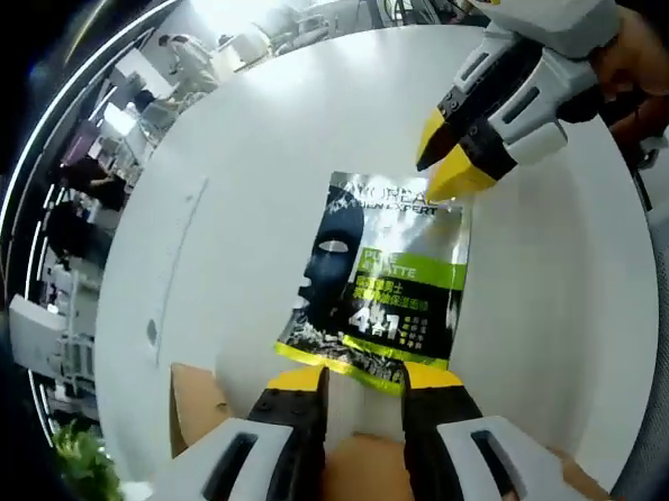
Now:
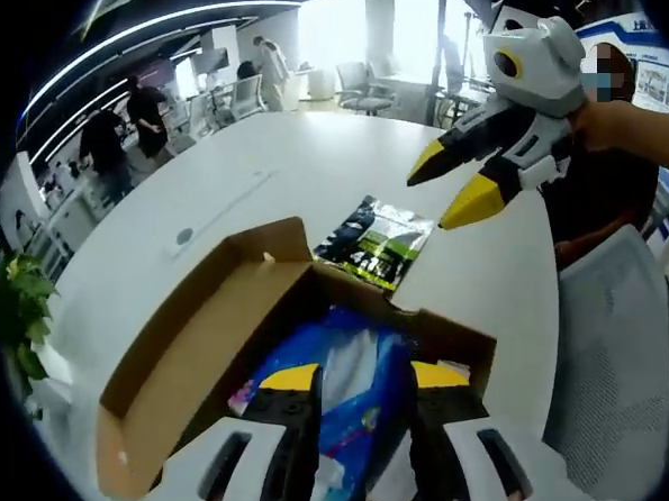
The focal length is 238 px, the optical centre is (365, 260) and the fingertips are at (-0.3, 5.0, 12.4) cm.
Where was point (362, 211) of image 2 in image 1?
[337, 208]
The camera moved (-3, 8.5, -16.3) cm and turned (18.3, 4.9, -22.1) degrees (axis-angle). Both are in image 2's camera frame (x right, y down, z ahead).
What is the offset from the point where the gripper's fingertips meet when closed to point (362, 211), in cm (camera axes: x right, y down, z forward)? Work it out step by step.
Same point in image 1: (337, 208)
Lens distortion: small
Corrected for the turn = (337, 208) rotated by (-18.3, -4.9, 22.1) degrees = (324, 272)
Parallax in y = 272 - 211 = 61 px
Pixels from centre = 272 - 260 = 12 px
Depth = (focal length · move down - pixels from centre · move ahead) / parallax = (238 · 8.5 - 12 · (-16.3)) / 61 = (2023 - (-195.6)) / 61 = 2218.6 / 61 = 36.4 cm
Right of the camera = (x - centre x) · depth / focal length = (362 - 365) · 36.4 / 238 = -0.5 cm
Down from the camera = (y - centre y) · depth / focal length = (211 - 260) · 36.4 / 238 = -7.5 cm
From the fingertips = (right, down, depth) - fingertips = (-0.5, -7.5, 36.4) - (-0.3, 5.0, 12.4) = (-0.2, -12.5, 24.0) cm
Between the fingers? no
